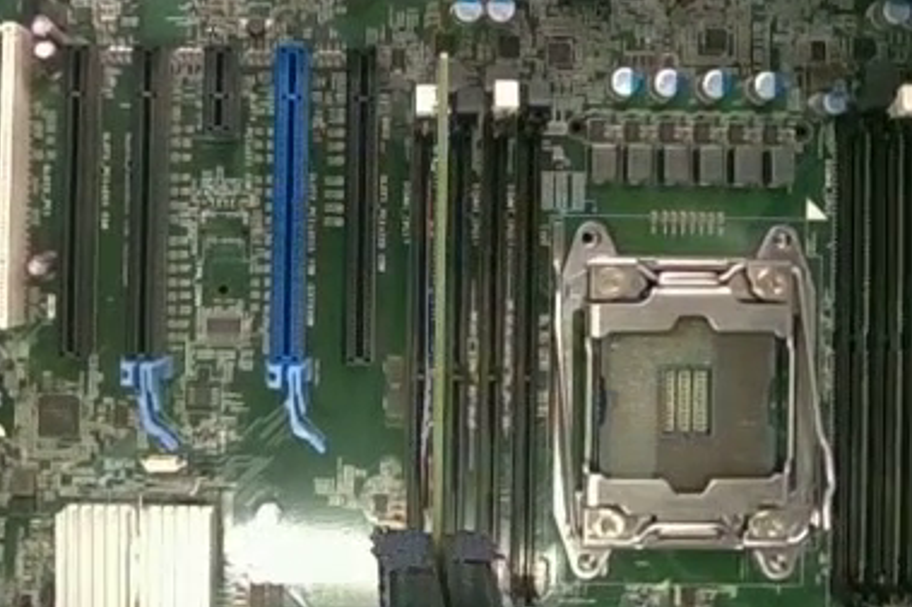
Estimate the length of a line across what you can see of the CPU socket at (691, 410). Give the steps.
Physical size ≈ 8.3 cm
Endpoints: (691, 258), (691, 547)
Size in pixels = 547 − 258 = 289 px
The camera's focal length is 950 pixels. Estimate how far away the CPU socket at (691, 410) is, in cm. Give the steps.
Distance from the camera = focal length × physical size ÷ size in pixels = 950 × 8.3 ÷ 289 = 27.3 cm
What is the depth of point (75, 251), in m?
0.270
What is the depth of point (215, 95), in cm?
27.1
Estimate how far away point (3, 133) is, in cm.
26.2
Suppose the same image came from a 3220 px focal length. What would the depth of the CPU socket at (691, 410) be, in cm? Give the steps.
Distance from the camera = focal length × physical size ÷ size in pixels = 3220 × 8.3 ÷ 289 = 92.5 cm
